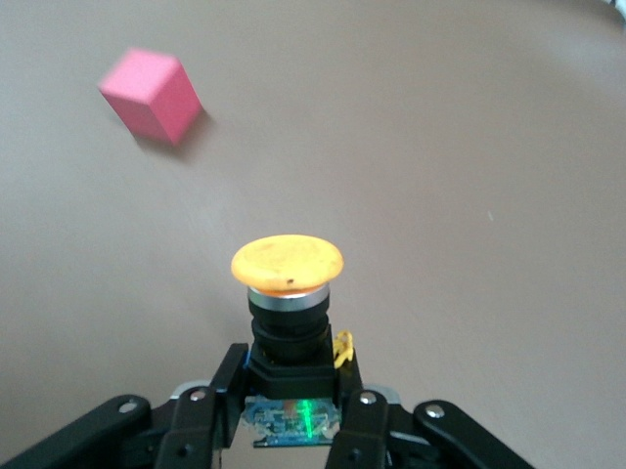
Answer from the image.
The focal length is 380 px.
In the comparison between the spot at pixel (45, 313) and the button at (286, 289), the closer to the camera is the button at (286, 289).
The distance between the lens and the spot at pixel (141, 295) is 32 cm.
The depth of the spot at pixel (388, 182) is 35 cm.
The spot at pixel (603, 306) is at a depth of 28 cm.
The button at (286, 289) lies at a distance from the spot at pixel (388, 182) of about 25 cm.
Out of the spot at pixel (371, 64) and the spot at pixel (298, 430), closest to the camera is the spot at pixel (298, 430).
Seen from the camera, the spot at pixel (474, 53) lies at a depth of 41 cm.
